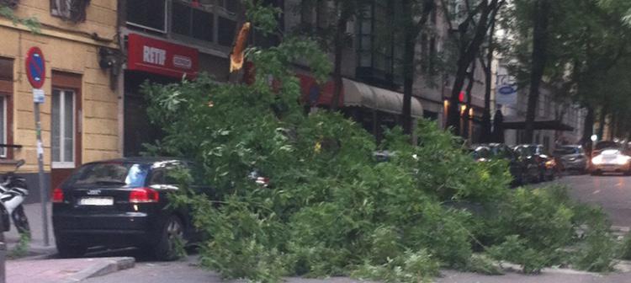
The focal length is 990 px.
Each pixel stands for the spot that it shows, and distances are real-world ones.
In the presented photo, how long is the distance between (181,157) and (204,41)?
1408 centimetres

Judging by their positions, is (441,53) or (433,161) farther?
(441,53)

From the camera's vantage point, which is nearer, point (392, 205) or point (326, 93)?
point (392, 205)

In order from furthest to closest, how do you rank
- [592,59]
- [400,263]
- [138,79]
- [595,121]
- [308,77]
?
[595,121], [592,59], [308,77], [138,79], [400,263]

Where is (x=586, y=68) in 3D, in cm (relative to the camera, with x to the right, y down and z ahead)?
(1297, -348, 4750)

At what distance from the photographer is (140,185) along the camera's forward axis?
42.7 ft

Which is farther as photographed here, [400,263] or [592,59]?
[592,59]

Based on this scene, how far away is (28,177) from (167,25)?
20.8 ft

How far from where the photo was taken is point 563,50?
4106cm

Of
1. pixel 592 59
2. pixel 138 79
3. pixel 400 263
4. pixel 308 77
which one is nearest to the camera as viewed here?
pixel 400 263

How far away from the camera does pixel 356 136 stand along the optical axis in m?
13.6

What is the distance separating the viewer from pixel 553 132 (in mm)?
77875

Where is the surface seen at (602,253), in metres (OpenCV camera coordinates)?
(3.64, 1.41, 12.60)

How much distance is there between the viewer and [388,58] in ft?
126

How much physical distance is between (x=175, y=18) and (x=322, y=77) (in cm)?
1136

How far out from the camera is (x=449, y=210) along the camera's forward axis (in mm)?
12664

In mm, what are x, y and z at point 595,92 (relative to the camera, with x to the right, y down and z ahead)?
(13407, -2359, 47625)

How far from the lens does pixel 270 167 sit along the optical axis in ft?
40.8

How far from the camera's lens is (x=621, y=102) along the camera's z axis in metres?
52.2

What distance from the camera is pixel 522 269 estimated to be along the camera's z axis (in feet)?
41.0

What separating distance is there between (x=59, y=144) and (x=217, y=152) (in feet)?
34.7

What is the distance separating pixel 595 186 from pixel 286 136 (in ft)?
82.7

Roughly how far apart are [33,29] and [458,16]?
85.4 ft
